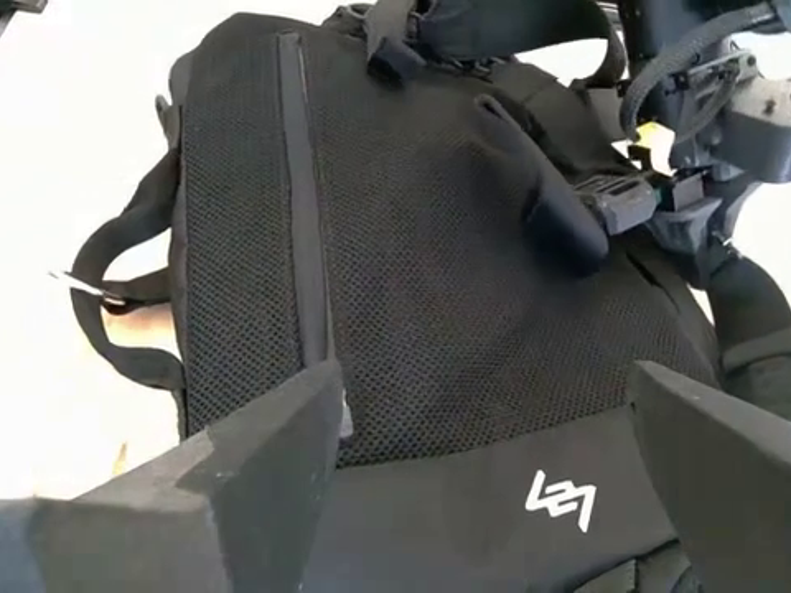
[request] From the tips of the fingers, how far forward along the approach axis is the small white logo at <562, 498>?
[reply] 6.0 centimetres.
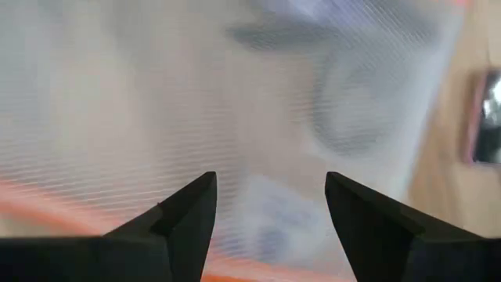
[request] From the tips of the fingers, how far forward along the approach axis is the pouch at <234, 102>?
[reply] 6.9 centimetres.
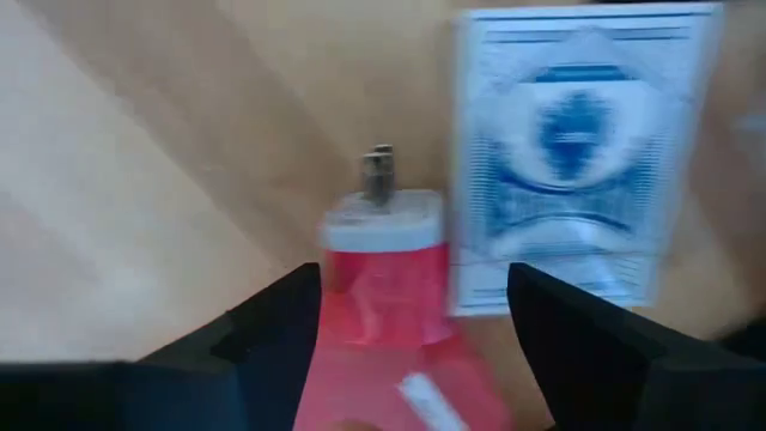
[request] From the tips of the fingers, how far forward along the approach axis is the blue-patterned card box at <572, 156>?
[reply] 1.5 centimetres.
